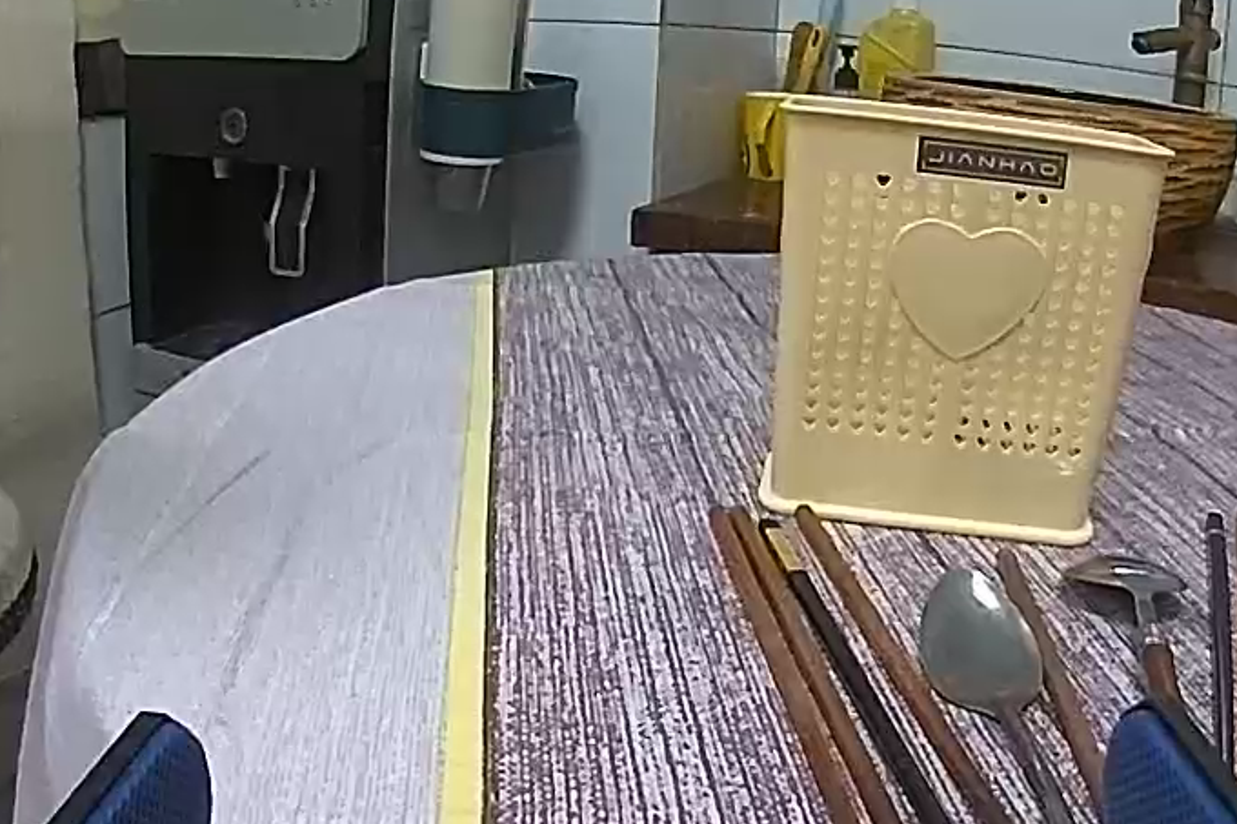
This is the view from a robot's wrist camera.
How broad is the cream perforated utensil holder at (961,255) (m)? 0.130 m.
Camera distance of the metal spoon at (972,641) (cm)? 31.2 cm.
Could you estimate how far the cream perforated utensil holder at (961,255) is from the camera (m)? 0.382 m.
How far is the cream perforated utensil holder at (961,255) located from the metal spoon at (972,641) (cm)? 14.1 cm.
